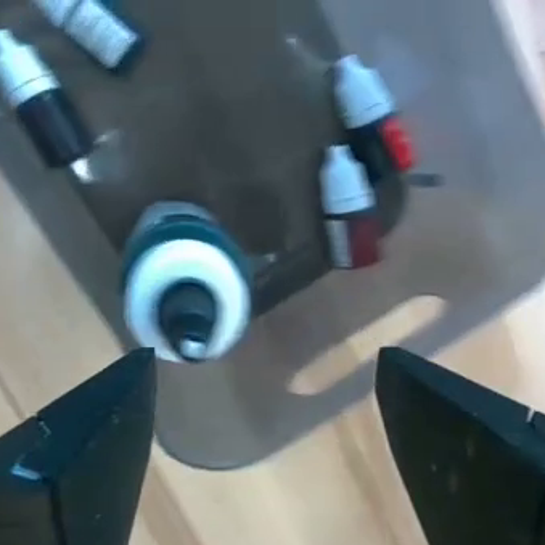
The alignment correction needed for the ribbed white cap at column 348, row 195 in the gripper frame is 3.5 cm to the right and 1.8 cm up.
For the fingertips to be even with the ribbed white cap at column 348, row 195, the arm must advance 10.7 cm.
